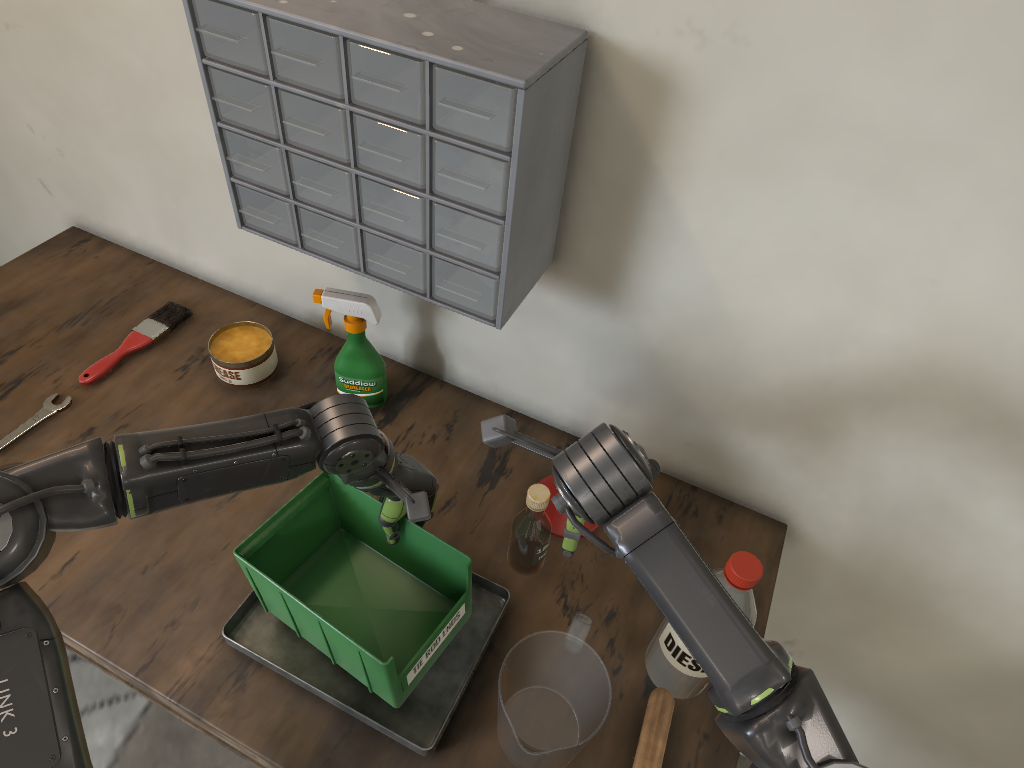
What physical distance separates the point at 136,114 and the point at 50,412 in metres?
0.501

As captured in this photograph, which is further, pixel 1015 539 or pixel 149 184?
pixel 149 184

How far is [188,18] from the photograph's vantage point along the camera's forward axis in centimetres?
71.8

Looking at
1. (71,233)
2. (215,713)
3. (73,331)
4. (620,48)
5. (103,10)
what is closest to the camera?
(620,48)

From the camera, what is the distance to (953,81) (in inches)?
23.52

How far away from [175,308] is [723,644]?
1127 mm

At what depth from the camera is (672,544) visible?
1.641 feet

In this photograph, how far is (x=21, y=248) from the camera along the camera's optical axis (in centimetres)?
157.3

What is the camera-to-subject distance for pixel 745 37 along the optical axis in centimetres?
64.6

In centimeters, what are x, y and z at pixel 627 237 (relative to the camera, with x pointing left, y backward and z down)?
(-14.6, -84.4, -18.5)

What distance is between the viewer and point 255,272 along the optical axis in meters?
1.233

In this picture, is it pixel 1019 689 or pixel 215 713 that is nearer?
pixel 215 713

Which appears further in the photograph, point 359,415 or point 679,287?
point 679,287

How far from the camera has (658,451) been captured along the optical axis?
3.513ft

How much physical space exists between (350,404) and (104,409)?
65.4 cm

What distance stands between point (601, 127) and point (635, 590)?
61.5 cm

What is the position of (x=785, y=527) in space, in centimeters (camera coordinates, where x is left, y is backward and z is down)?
(-42.4, -104.0, 22.3)

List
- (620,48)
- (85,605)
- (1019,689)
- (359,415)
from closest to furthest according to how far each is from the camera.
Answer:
(359,415)
(620,48)
(85,605)
(1019,689)

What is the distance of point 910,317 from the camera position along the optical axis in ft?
2.467

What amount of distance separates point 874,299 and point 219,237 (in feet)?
3.468

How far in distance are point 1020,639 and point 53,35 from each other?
174.9 cm

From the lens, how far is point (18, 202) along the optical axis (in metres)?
1.443

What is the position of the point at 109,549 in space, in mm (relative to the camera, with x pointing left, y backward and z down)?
(551, -918, 227)
